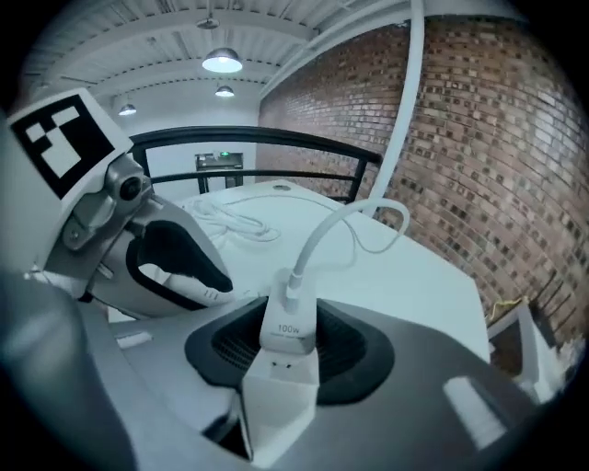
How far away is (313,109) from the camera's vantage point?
1552 mm

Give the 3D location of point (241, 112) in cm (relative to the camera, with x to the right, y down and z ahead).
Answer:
(-175.5, -401.7, 370.7)

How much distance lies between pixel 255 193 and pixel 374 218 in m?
1.068

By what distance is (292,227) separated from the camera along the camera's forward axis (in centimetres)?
30.5

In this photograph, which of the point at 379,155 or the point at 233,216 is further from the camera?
the point at 379,155

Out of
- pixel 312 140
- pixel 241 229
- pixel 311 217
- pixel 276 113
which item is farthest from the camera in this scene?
pixel 276 113

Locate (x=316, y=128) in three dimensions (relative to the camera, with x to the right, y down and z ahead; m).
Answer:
(0.304, -1.368, 1.594)

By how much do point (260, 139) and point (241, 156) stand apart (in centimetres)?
499.2

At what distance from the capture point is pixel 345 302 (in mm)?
173

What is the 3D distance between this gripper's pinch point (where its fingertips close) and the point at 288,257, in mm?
125

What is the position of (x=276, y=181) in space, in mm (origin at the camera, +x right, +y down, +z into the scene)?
(-70, -207, 563)

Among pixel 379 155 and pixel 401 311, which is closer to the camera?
pixel 401 311

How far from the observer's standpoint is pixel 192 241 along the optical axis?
110mm

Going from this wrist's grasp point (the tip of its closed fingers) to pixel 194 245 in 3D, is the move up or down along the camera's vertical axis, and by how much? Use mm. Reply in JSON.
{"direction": "up", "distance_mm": 40}

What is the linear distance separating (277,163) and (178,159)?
3576 millimetres

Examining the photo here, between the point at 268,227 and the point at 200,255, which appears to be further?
the point at 268,227

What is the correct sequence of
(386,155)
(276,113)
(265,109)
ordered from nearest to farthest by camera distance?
1. (386,155)
2. (276,113)
3. (265,109)

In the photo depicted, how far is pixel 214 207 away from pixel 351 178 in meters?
0.987

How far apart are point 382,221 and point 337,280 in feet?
3.552

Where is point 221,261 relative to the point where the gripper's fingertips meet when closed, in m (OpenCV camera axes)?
(-0.065, -0.022, 0.023)

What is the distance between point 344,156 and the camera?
50.58 inches

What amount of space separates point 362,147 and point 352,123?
29.8 centimetres

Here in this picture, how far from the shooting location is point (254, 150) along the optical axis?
471.6cm

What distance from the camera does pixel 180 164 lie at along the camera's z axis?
3.642 metres

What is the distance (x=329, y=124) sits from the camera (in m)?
1.376

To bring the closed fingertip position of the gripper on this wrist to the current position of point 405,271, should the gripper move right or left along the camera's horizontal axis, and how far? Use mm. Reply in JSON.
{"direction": "right", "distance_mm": 233}

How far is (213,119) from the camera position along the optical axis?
3.444 metres
